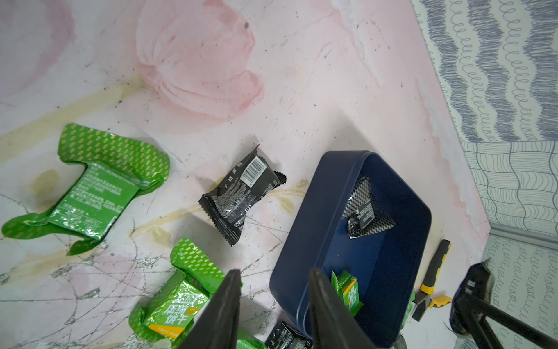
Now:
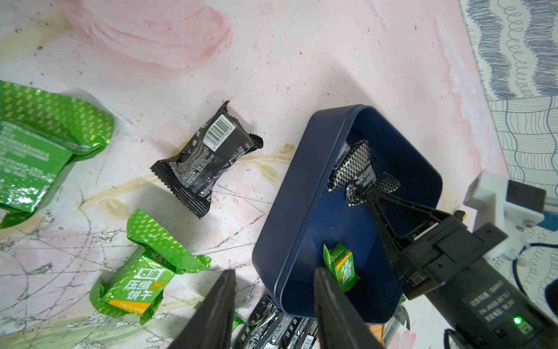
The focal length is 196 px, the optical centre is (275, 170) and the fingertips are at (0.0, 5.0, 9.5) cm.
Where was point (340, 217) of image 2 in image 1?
[346, 246]
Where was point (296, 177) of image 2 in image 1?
[310, 208]
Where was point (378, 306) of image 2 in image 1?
[381, 333]
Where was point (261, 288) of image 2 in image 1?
[276, 315]
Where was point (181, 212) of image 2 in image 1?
[213, 240]
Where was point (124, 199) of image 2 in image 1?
[167, 228]
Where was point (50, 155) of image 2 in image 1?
[122, 190]
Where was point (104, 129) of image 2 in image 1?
[163, 168]
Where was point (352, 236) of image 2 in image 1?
[355, 264]
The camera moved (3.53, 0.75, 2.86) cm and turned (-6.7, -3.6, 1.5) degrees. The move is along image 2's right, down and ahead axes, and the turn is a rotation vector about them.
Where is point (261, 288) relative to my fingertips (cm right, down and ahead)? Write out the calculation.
Match in image 1: (276, 315)
Lens distortion: small
With the camera's turn undone = (276, 315) rotated by (6.7, 3.6, -1.5) degrees = (291, 282)
Shift in x = 291 - 261 = 30 px
Pixels from centre = 291 - 275 = 16 px
Depth = (focal length · move right - pixels from centre · move ahead) / shift = (196 · 3.53 - 16 · 2.86) / 30 = (691.88 - 45.76) / 30 = 646.12 / 30 = 21.5 cm
Right of the camera ≈ -1.5 cm
Down from the camera ≈ 12.2 cm
Offset = (right, down, depth) - fingertips = (-1.5, 12.2, 21.5) - (0.0, 5.0, 9.5) = (-1.5, 7.2, 12.0) cm
Between the fingers? no
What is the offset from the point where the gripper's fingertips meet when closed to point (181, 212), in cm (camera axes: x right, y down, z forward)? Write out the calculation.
Match in image 1: (213, 240)
Lens distortion: small
With the camera's turn undone = (213, 240) rotated by (6.7, 3.6, -1.5) degrees = (230, 215)
Shift in x = 230 - 181 = 49 px
Pixels from centre = 230 - 275 = -45 px
Depth = (focal length · move right - pixels from centre · move ahead) / shift = (196 · 3.53 - (-45) · 2.86) / 49 = (691.88 - (-128.7)) / 49 = 820.58 / 49 = 16.7 cm
Right of the camera ≈ -8.0 cm
Down from the camera ≈ 3.4 cm
Offset = (right, down, depth) - fingertips = (-8.0, 3.4, 16.7) - (0.0, 5.0, 9.5) = (-8.0, -1.6, 7.2) cm
Between the fingers? no
